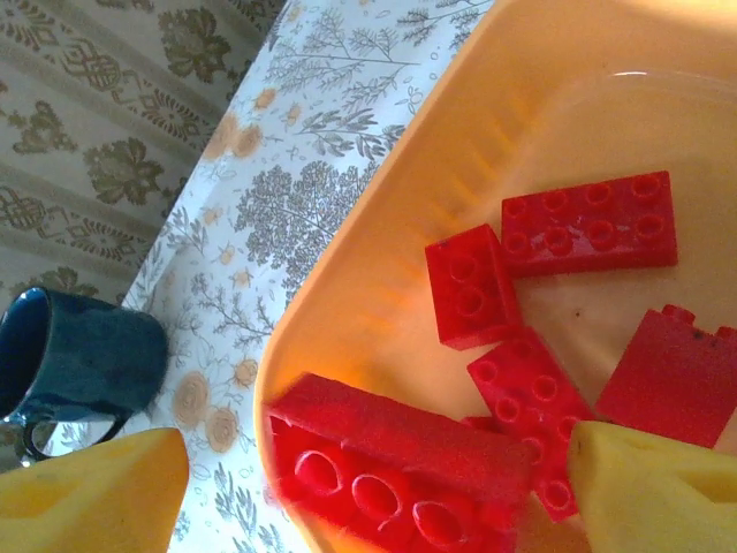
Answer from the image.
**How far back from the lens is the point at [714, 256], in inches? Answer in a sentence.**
The z-distance from the camera to the point at [714, 256] is 6.6 inches.

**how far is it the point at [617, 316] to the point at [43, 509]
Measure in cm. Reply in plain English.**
Straight-line distance, the point at [617, 316] to the point at [43, 509]: 18.7 centimetres.

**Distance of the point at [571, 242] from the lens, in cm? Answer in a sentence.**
Seen from the camera, the point at [571, 242] lies at a depth of 17.6 centimetres.

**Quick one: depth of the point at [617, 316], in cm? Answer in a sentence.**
The estimated depth of the point at [617, 316] from the camera is 17.9 centimetres.

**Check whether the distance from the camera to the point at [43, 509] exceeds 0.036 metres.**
Yes.

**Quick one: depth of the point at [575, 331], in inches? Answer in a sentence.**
The point at [575, 331] is at a depth of 7.3 inches.

